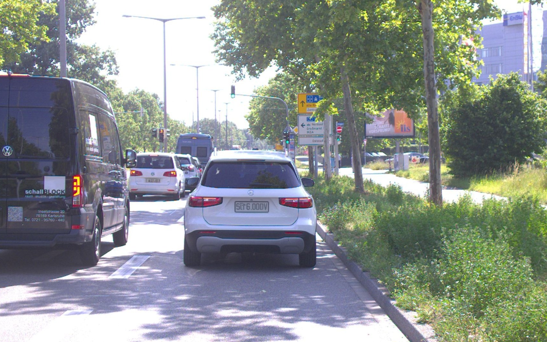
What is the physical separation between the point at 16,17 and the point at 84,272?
1495 inches

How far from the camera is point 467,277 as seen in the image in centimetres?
975

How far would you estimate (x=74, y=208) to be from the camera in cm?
1370

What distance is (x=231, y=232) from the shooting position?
47.0ft

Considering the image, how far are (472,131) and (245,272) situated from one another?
3938cm

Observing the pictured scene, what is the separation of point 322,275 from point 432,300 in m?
4.42

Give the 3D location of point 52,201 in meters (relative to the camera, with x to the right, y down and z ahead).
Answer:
(-2.74, 0.38, 13.70)

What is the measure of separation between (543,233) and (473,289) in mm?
6090

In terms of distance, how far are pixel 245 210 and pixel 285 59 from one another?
39254 millimetres

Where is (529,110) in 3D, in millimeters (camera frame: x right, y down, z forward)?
(11948, -2807, 51362)

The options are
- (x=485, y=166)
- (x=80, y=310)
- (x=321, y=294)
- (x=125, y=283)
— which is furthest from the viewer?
(x=485, y=166)

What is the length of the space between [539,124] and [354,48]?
19492mm

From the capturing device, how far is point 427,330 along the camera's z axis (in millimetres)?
9044

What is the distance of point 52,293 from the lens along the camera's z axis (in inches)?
477

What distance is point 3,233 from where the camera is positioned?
13.6 meters

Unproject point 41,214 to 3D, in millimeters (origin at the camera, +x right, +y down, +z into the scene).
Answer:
(-2860, 529, 13569)

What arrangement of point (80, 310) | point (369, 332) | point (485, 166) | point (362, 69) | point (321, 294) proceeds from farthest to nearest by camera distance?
1. point (485, 166)
2. point (362, 69)
3. point (321, 294)
4. point (80, 310)
5. point (369, 332)

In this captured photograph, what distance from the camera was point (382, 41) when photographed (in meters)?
32.7

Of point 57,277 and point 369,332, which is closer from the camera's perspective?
point 369,332

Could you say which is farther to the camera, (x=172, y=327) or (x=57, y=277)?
(x=57, y=277)

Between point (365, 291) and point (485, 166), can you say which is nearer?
point (365, 291)

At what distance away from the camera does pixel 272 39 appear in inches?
1994

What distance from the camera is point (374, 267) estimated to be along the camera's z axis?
45.3 feet
